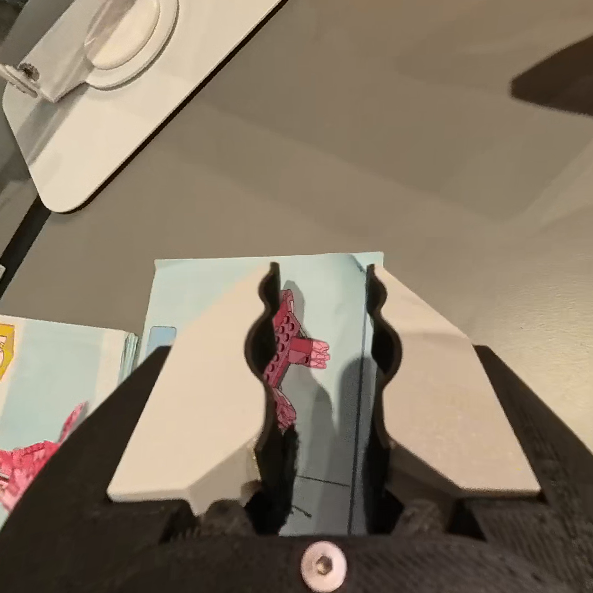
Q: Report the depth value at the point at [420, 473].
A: 65mm
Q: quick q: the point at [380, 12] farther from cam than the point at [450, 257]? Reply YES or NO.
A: YES
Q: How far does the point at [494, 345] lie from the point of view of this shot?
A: 135mm
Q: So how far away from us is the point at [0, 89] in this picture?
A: 337mm
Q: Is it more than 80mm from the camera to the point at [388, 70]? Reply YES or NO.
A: YES
